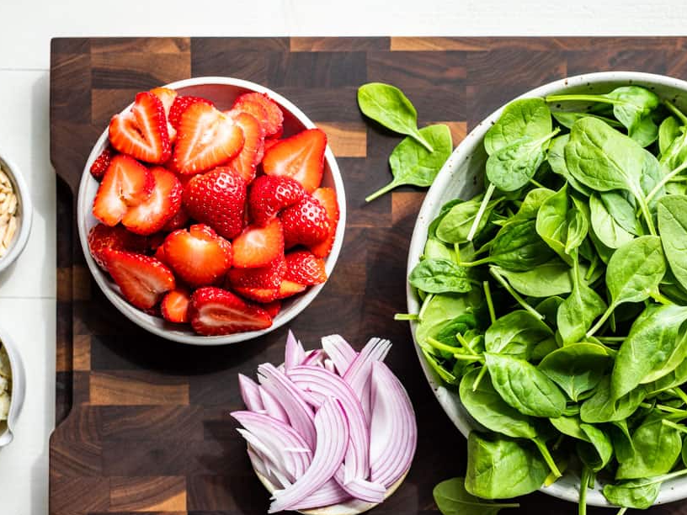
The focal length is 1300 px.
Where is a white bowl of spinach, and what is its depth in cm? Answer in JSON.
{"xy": [620, 294], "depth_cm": 68.5}
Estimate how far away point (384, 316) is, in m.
0.793
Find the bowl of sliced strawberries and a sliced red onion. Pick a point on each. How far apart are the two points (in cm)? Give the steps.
Bowl of sliced strawberries: at (210, 210), depth ≈ 73.9 cm
Sliced red onion: at (321, 458), depth ≈ 76.0 cm
Difference in the image plane ≈ 15.6 cm
Depth difference = 76.0 − 73.9 = 2.1 cm
Total distance = √(difference in the image plane² + depth difference²) = √(15.6² + 2.1²) = 15.7 cm
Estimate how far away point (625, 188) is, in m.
0.699
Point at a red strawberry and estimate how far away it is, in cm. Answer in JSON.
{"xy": [224, 313], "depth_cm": 74.9}
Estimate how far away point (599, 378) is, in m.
0.710
